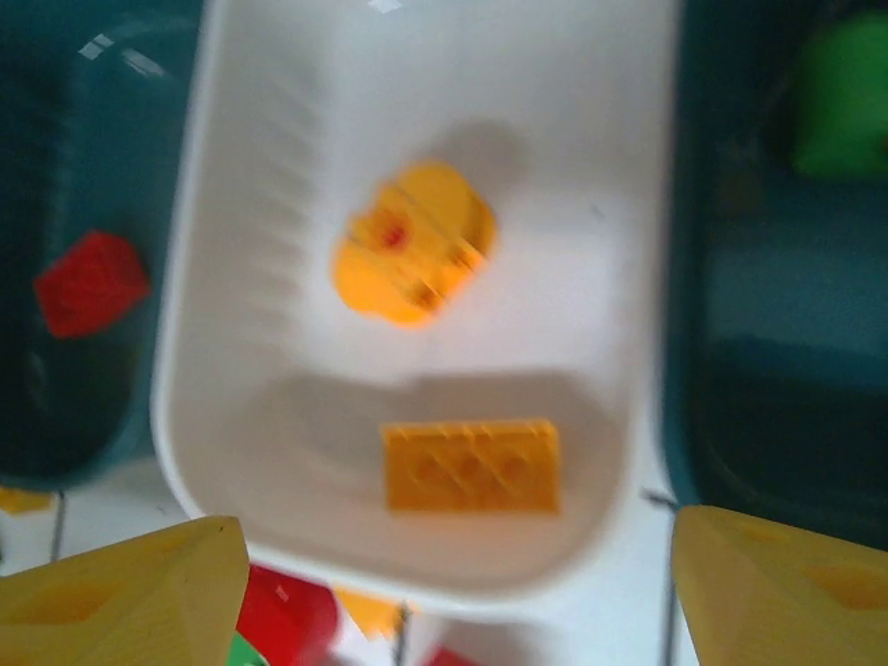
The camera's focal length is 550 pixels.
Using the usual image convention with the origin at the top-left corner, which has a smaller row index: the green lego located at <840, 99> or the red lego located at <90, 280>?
the green lego
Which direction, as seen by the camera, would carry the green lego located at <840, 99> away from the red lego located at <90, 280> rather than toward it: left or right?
right
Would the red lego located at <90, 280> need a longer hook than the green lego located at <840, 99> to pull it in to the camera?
yes
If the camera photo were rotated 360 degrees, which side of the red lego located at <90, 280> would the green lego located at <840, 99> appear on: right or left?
right
